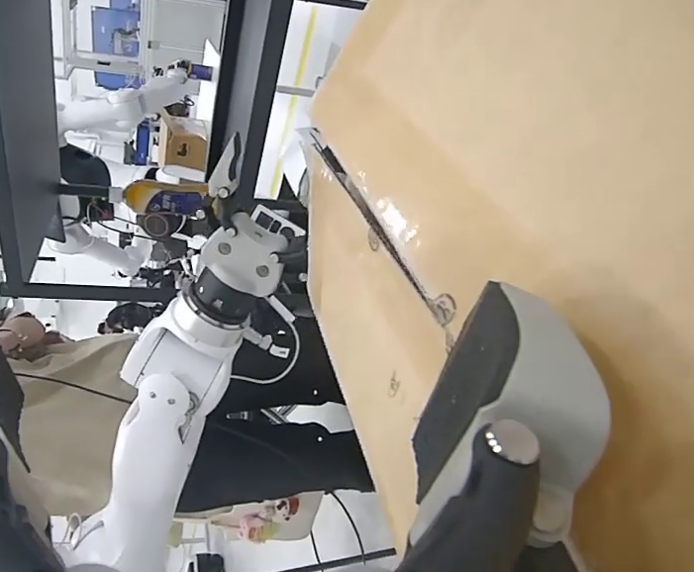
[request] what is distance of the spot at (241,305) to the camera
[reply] Its depth is about 42.6 cm.
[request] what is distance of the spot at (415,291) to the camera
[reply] Its depth is about 17.6 cm.
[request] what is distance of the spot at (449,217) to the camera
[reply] Its depth is about 16.3 cm.
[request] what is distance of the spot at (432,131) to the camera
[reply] Its depth is about 17.4 cm.
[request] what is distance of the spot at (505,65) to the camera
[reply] Its depth is about 14.7 cm.
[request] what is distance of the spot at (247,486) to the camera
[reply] Its depth is about 79.1 cm.
